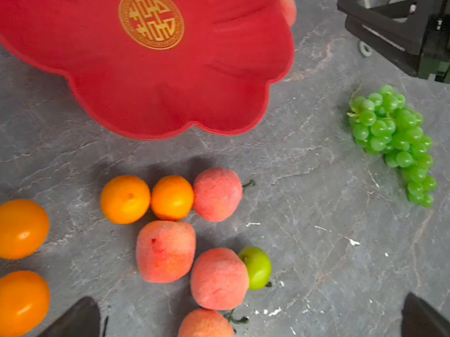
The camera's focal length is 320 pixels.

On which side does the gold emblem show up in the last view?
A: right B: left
B
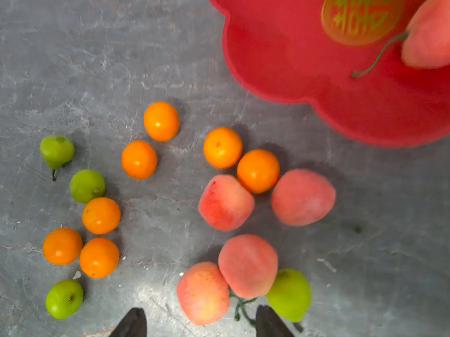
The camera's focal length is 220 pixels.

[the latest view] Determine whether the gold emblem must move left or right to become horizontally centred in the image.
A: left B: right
A
